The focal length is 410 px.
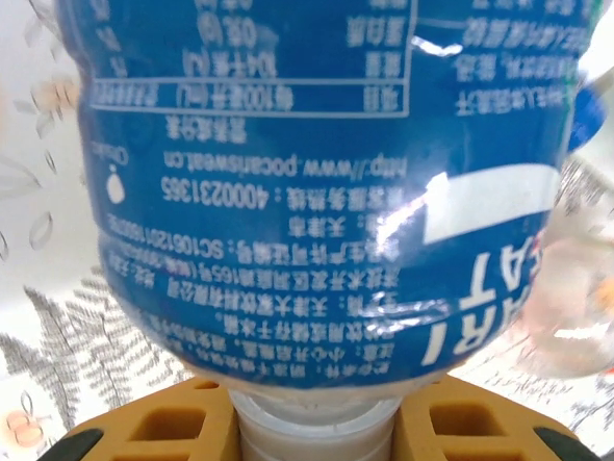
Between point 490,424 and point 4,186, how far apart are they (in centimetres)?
16.0

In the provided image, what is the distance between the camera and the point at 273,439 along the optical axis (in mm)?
64

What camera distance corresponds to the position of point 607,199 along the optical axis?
8.13 inches

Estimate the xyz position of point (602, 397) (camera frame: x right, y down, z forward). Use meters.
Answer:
(0.165, 0.093, 0.226)

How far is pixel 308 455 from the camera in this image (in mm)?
63

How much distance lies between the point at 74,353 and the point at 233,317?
13.6 cm

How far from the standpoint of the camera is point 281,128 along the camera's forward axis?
41 millimetres

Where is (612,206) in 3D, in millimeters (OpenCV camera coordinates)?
(157, -12, 208)

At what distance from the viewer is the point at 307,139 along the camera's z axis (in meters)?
0.041

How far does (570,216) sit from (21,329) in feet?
0.810

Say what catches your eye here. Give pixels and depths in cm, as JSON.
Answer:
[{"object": "blue-labelled bottle", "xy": [291, 189], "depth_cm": 4.2}]

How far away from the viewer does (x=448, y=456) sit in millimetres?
57

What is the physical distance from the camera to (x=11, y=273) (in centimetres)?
14.4

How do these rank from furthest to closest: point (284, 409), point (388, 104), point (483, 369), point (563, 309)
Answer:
point (483, 369) → point (563, 309) → point (284, 409) → point (388, 104)

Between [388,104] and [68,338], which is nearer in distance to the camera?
[388,104]

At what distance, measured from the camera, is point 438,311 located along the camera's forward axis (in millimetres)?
48

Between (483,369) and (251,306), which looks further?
(483,369)

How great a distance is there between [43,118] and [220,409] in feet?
0.412
